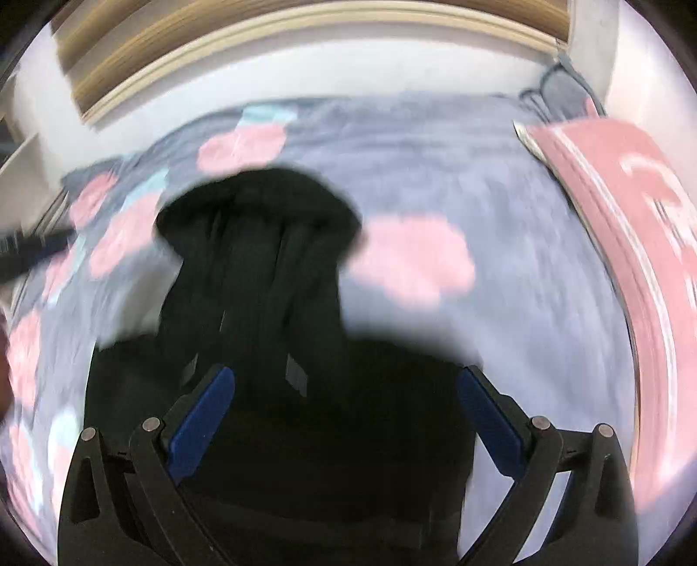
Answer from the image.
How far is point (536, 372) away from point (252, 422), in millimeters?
281 millimeters
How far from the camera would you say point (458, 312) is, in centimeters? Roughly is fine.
26 centimeters
